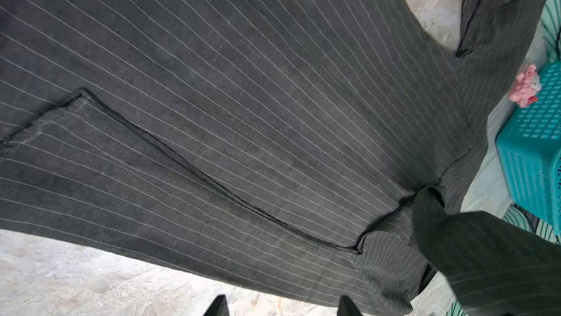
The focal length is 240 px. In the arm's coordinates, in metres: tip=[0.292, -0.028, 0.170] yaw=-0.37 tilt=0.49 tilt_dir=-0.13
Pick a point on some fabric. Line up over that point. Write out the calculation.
Fabric: at (206, 111)
Spot straight below the gripper: (200, 170)
Gap right in the image ≈ 0.011 m
Gap up in the image ≈ 0.050 m
Image right, in the arm's axes = (cos(yaw), sin(yaw)) = (cos(-0.37), sin(-0.37)) = (0.932, -0.362)
Image up, in the arm's axes = (-sin(yaw), cos(yaw)) = (0.362, 0.932)
Move = gap right * image right + gap up * image up = 0.011 * (0.932, -0.362) + 0.050 * (0.362, 0.932) = (0.028, 0.043) m
Target = tip + move = (0.292, -0.028) + (0.028, 0.043) = (0.320, 0.015) m
Length of the move = sqrt(0.028^2 + 0.043^2) = 0.051 m
Lined up before moving (within 0.02 m)? 0.051 >= 0.02, so no
